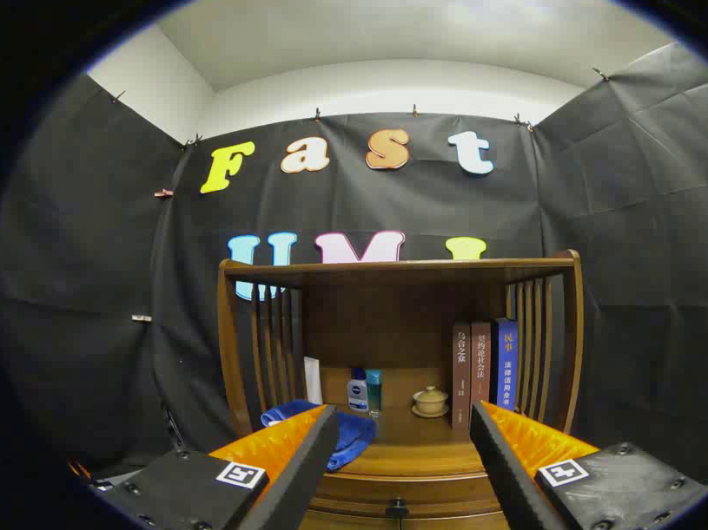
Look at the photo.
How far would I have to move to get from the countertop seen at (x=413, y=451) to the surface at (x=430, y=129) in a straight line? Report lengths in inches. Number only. 55.4
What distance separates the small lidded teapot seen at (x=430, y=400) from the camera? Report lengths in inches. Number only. 21.2
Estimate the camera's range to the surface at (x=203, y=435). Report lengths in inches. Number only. 40.8
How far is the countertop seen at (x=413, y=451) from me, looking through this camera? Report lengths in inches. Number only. 15.7
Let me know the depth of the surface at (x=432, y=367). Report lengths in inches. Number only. 25.3
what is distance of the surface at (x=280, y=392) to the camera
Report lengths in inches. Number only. 21.7
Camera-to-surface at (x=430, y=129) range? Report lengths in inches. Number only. 46.7
